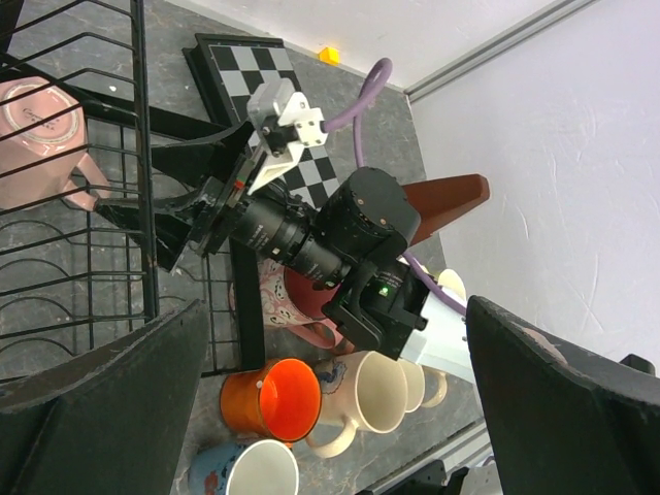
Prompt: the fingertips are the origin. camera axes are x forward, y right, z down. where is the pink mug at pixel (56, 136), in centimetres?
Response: (18.6, -21.5, -10.4)

